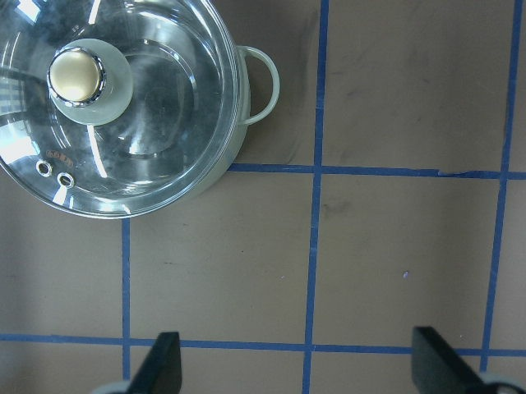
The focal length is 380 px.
Question: how far is the lid located at x=119, y=90 in front of gripper along the direction its pointing
A) 0.154 m
B) 0.697 m
C) 1.481 m
D) 0.328 m
Answer: A

Question: Is the target, the lid located at x=119, y=90, left or right of where the fingers are?
A) left
B) right
Answer: A

Question: wrist camera vertical offset from the gripper axis to the lid located at x=119, y=90
A) down 0.129 m
B) up 0.129 m
Answer: B

